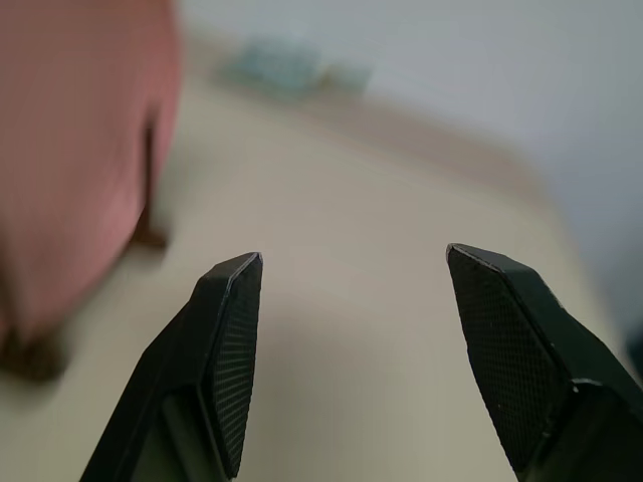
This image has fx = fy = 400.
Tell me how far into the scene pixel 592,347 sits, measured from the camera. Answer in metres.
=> about 0.061 metres
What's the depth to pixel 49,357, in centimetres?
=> about 18.9 centimetres
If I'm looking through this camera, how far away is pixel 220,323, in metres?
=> about 0.068 metres
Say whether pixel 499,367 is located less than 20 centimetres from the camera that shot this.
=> yes
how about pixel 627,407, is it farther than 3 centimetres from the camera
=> yes
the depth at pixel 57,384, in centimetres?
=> about 18.2 centimetres
